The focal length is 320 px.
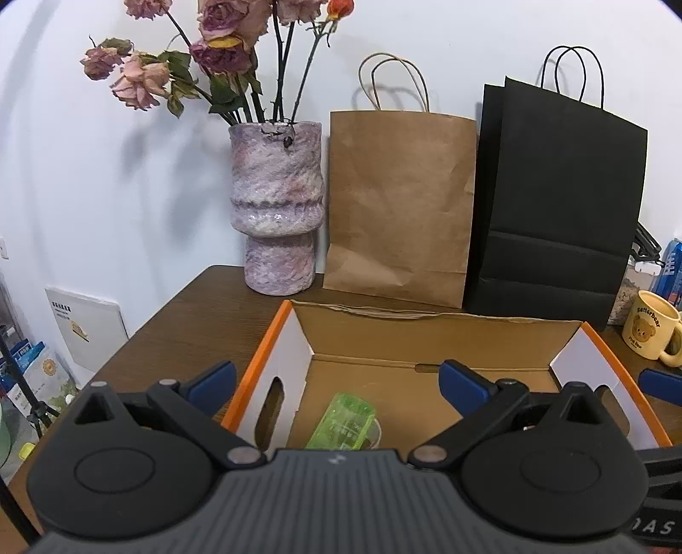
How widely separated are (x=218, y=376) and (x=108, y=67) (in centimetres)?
49.3

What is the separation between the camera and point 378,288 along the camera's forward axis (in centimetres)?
44.9

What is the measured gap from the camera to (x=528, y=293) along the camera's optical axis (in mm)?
382

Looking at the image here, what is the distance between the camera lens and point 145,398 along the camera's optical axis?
0.272 feet

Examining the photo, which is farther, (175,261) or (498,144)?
(175,261)

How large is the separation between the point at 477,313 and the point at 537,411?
0.355 m

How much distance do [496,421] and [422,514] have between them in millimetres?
40

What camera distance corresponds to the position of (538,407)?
7.9 cm

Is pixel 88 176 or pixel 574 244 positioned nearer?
pixel 574 244

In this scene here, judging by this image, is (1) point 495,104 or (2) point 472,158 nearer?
(1) point 495,104

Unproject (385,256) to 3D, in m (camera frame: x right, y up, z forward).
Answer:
(0.065, 0.039, 0.441)

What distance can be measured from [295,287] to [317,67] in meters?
0.337

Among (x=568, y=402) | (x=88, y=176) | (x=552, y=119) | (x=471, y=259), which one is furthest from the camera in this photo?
(x=88, y=176)

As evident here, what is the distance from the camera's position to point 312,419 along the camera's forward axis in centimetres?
25.8

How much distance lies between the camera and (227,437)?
6.6 centimetres

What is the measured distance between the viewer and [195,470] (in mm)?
50

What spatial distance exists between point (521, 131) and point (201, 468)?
0.418 m

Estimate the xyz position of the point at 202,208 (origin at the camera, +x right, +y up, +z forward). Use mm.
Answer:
(-248, 139, 531)

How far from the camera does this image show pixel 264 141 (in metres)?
0.344

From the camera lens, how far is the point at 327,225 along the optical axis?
19.25 inches

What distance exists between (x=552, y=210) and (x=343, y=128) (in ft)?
0.992

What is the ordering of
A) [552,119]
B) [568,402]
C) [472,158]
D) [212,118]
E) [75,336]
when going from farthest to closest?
1. [75,336]
2. [212,118]
3. [472,158]
4. [552,119]
5. [568,402]

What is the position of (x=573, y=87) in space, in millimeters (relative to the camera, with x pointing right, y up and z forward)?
(379, 319, 333)
